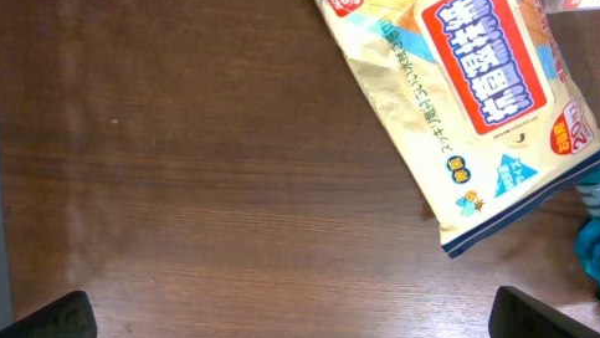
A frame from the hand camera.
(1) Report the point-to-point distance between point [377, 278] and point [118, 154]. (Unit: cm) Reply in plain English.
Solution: 21 centimeters
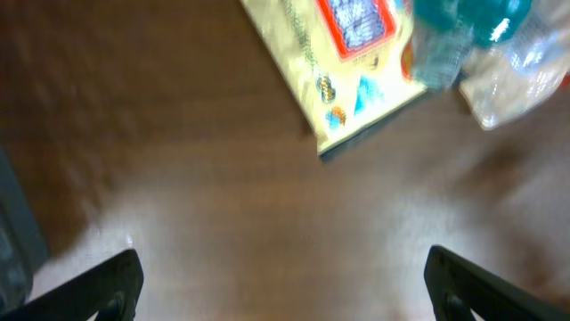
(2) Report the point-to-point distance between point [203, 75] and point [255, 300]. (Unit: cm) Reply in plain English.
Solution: 26 centimeters
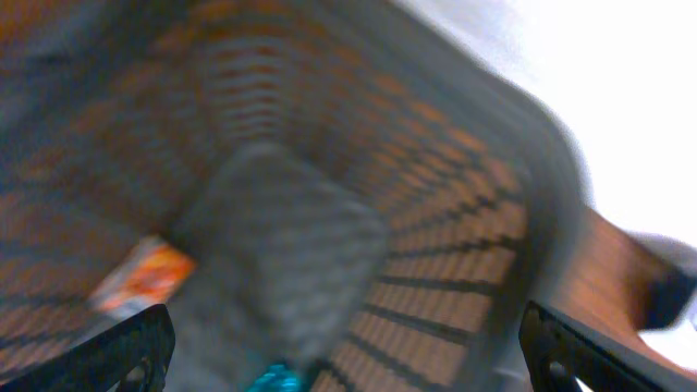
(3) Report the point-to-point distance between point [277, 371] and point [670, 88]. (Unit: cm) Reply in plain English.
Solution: 51 centimeters
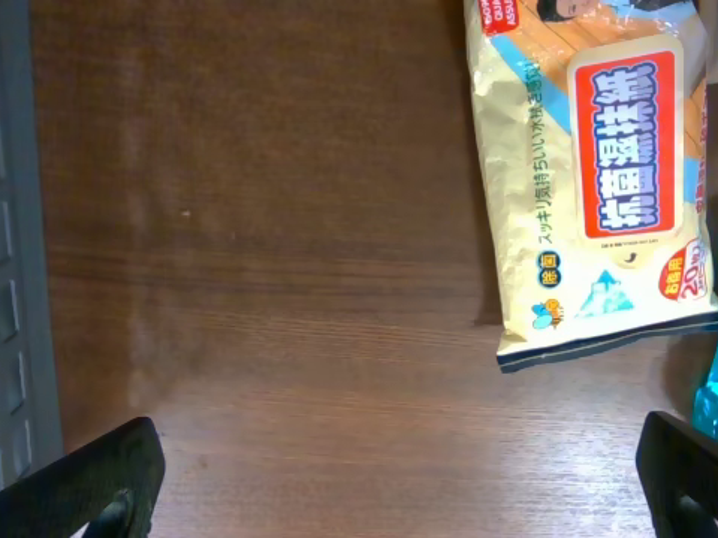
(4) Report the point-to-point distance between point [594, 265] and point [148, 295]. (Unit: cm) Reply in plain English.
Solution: 25 centimeters
